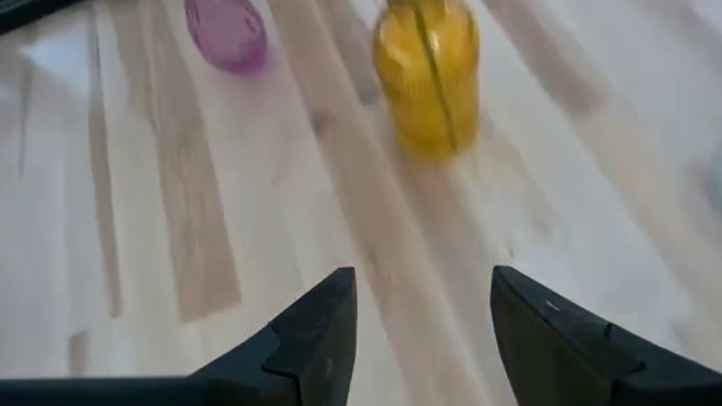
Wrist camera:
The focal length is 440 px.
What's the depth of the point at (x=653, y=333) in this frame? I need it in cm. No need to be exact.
24 centimetres
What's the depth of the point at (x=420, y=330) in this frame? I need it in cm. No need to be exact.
27 centimetres
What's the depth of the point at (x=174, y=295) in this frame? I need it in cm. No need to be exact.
32 centimetres
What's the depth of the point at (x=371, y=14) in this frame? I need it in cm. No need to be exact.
40 centimetres
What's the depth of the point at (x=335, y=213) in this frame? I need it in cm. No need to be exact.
32 centimetres
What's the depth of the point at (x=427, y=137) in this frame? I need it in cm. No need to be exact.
30 centimetres
